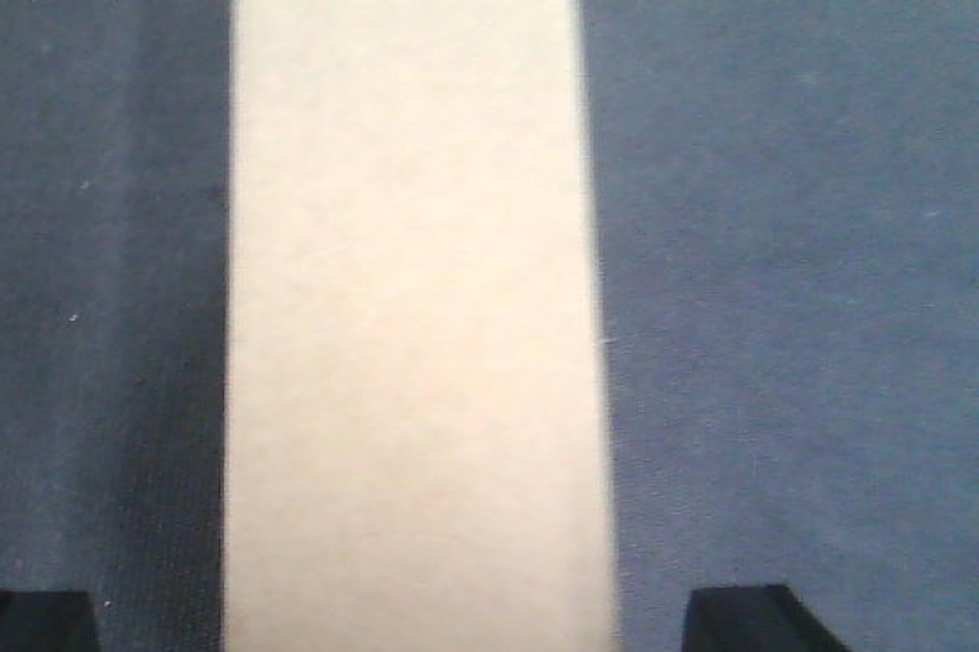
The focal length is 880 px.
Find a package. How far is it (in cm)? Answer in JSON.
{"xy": [415, 432], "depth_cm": 12.4}
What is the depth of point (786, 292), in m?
0.299
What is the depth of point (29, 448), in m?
0.268
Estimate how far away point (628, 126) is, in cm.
30.6
